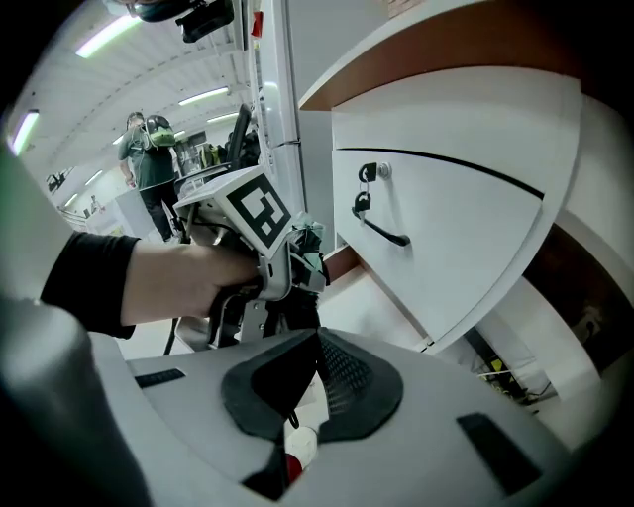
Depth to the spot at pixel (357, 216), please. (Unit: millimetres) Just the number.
217
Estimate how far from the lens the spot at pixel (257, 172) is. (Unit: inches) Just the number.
4.5
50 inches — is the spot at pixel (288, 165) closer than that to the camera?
Yes.
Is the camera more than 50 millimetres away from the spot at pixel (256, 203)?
Yes.
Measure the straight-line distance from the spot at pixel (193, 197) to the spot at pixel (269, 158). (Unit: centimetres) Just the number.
98.3
